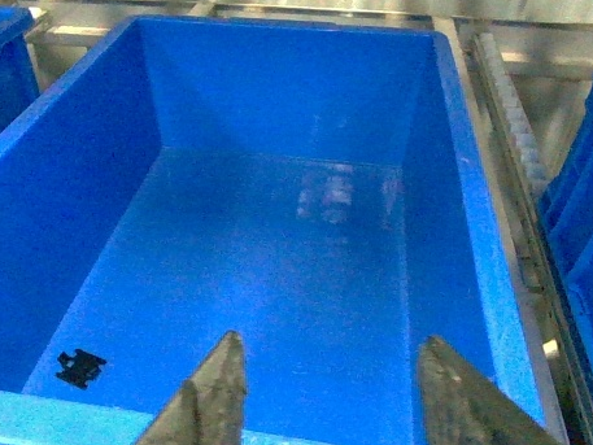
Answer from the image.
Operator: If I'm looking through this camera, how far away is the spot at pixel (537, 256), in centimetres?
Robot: 54.5 centimetres.
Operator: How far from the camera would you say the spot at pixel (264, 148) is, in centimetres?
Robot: 68.7 centimetres.
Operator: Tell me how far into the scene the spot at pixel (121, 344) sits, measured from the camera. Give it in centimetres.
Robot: 44.4 centimetres.
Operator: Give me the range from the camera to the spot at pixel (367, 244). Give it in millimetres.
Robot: 566 millimetres.
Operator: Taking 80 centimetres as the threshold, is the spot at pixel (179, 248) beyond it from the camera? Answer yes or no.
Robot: No.
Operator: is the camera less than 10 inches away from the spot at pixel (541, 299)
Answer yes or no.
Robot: No.
